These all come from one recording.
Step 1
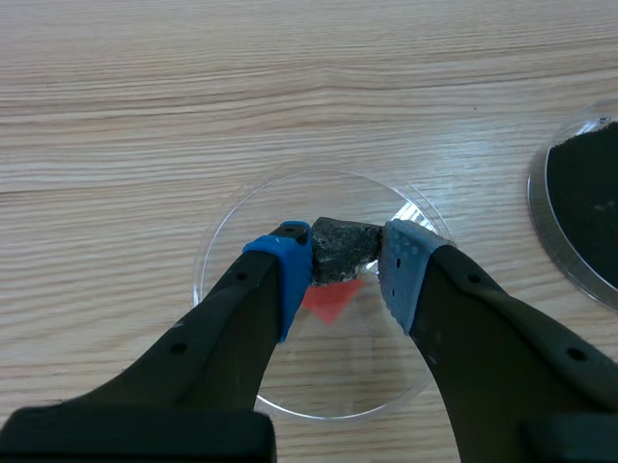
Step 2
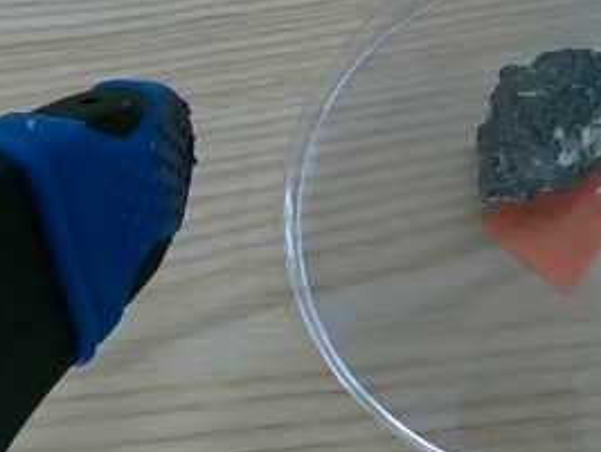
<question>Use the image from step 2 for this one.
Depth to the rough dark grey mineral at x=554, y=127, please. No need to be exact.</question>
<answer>about 146 mm</answer>
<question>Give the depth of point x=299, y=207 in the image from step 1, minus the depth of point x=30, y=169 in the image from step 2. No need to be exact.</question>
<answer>62 mm</answer>
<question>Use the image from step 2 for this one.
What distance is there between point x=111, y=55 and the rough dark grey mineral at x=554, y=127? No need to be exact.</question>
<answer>about 88 mm</answer>
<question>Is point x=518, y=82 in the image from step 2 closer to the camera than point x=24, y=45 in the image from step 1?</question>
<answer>yep</answer>
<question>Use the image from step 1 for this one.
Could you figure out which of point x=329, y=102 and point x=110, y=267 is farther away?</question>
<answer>point x=329, y=102</answer>
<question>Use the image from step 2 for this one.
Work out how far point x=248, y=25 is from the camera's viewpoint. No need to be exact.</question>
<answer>about 176 mm</answer>
